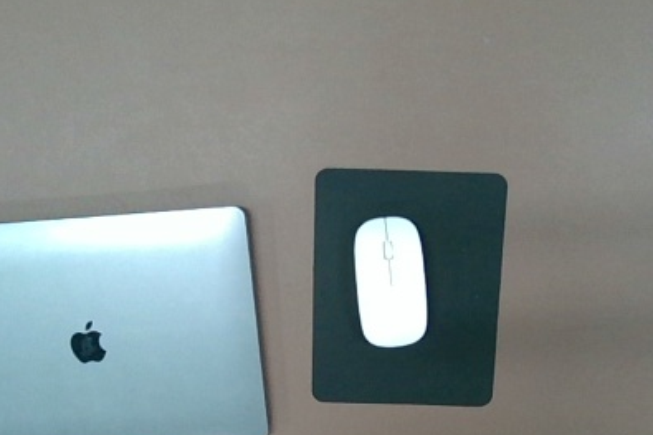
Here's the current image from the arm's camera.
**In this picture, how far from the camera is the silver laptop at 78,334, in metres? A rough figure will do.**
Depth: 0.56 metres.

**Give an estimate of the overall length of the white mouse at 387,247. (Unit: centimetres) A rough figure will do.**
11 centimetres or so.

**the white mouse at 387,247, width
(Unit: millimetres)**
Best guess: 58 millimetres.

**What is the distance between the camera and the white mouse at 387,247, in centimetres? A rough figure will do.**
About 53 centimetres from the camera.

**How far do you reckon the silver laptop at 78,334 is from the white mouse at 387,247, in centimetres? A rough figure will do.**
~28 centimetres

